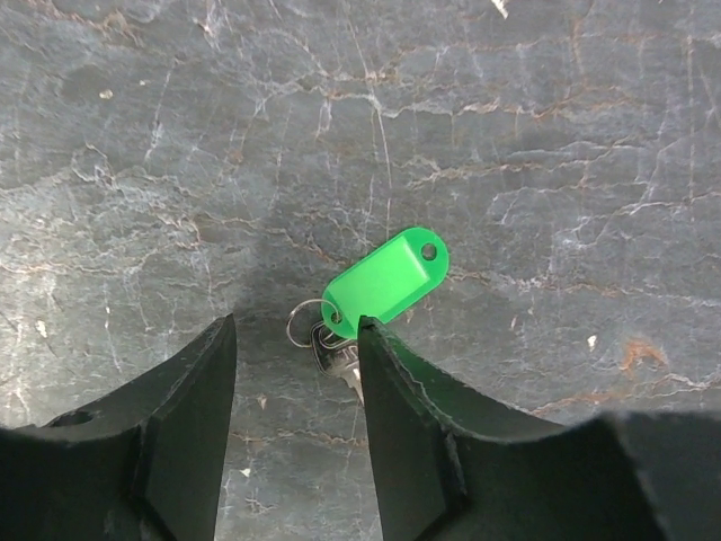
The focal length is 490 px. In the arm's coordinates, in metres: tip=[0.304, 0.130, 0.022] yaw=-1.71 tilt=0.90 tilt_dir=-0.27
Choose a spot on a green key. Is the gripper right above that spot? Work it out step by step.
Green key: pixel (389, 281)
Going straight down, the gripper lands at: (291, 322)
Offset right in the image ~ 0.032 m
Offset up in the image ~ 0.014 m
Image right, in the arm's axes = (cos(yaw), sin(yaw)) = (cos(-1.71), sin(-1.71)) = (-0.139, -0.990)
Image up, in the arm's axes = (-sin(yaw), cos(yaw)) = (0.990, -0.139)
Move = offset right * image right + offset up * image up = 0.032 * (-0.139, -0.990) + 0.014 * (0.990, -0.139) = (0.009, -0.034) m
New position = tip + move = (0.304, 0.130) + (0.009, -0.034) = (0.313, 0.096) m
Length of the move = sqrt(0.009**2 + (-0.034)**2) = 0.035 m
Lined up (within 0.02 m)? 0.035 >= 0.02, so no
